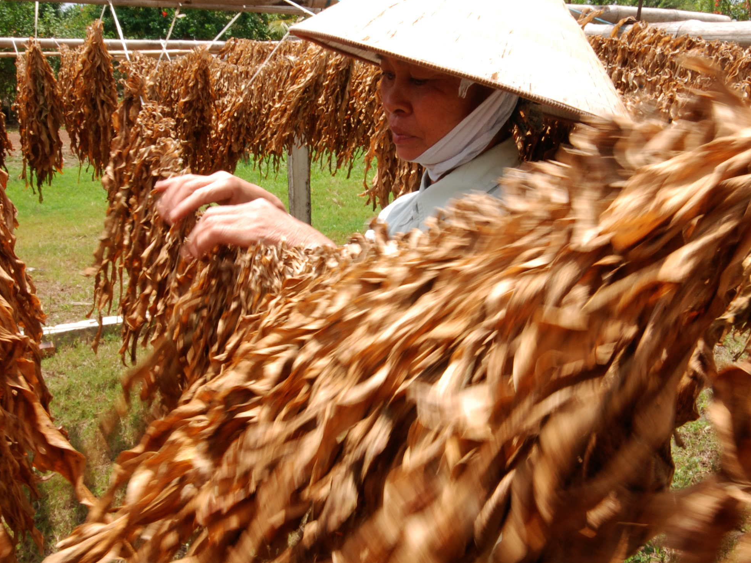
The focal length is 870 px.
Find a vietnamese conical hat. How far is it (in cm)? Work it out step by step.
Pixel: (476, 26)
Endpoints: (303, 20), (609, 77)
Span in pixels = sqrt((609 - 303)^2 + (77 - 20)^2) = 311 px
Physical span: about 37.8 cm
Distance from the camera = focal length * physical span / span in pixels = 870 * 37.8 / 311 = 105.7 cm
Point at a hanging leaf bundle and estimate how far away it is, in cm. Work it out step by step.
Pixel: (39, 117)
Endpoints: (34, 38), (42, 194)
Span in pixels = sqrt((42 - 34)^2 + (194 - 38)^2) = 156 px
Physical span: about 53.4 cm
Distance from the camera = focal length * physical span / span in pixels = 870 * 53.4 / 156 = 297.8 cm
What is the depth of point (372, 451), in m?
0.590
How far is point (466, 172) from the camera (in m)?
1.105
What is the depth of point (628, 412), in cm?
54.8
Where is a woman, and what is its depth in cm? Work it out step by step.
Pixel: (416, 133)
Endpoints: (169, 223), (517, 104)
Span in pixels = sqrt((517 - 169)^2 + (223 - 104)^2) = 368 px
Physical span: about 48.1 cm
Distance from the camera = focal length * physical span / span in pixels = 870 * 48.1 / 368 = 113.7 cm
